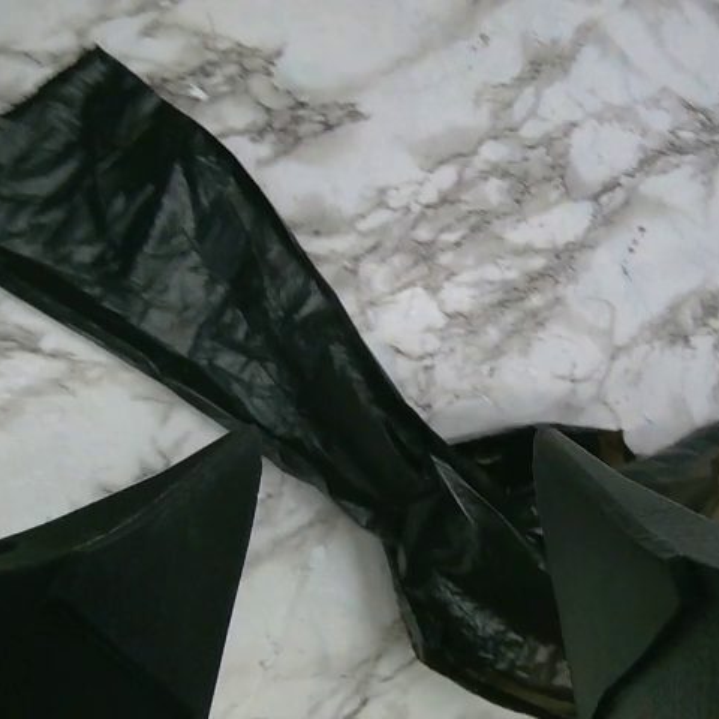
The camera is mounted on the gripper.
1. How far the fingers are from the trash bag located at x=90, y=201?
21.5 cm
